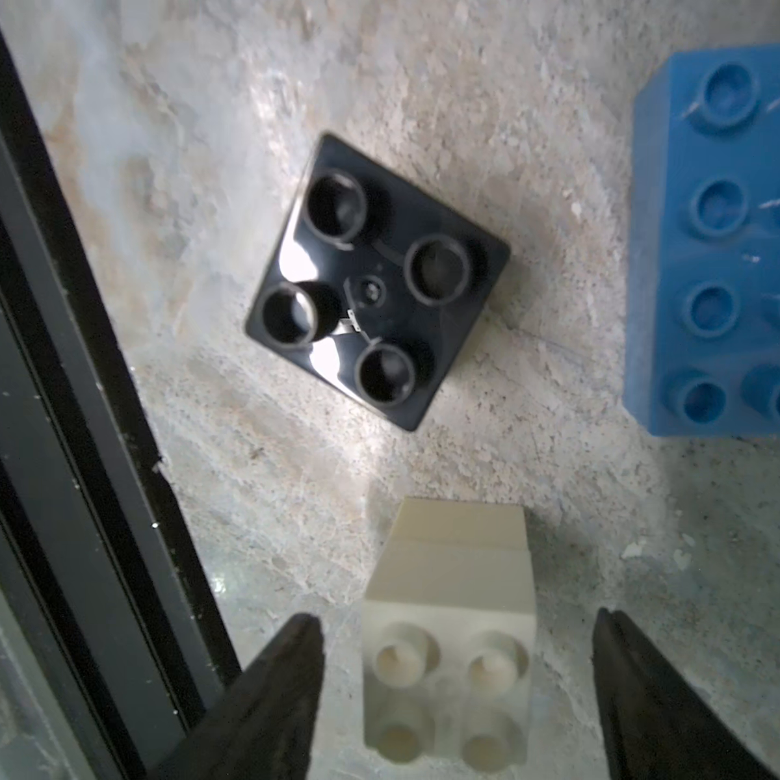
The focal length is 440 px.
fingertip approach offset of the square blue brick at (744, 117) ... 0.7 in
planar TCP move to the square blue brick at (744, 117) ... 1.8 in to the right / 3.6 in up
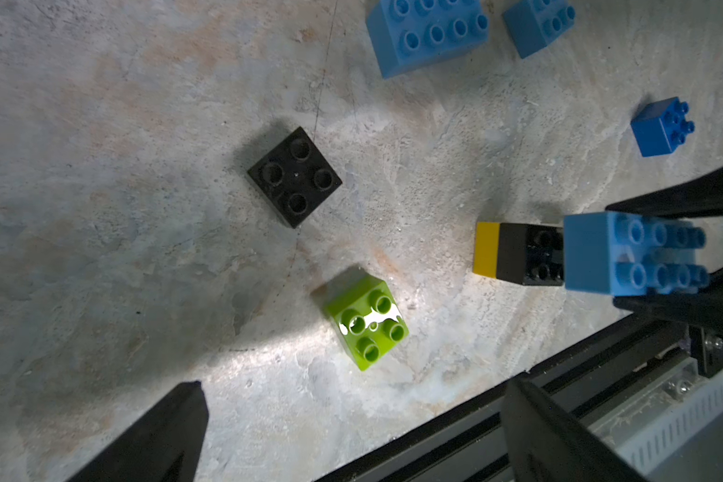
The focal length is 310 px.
fingertip approach offset of the lime brick at (366, 316) ... 2.2 in
planar TCP move to the long blue brick at (425, 26) ... 1.5 in to the right / 3.8 in up
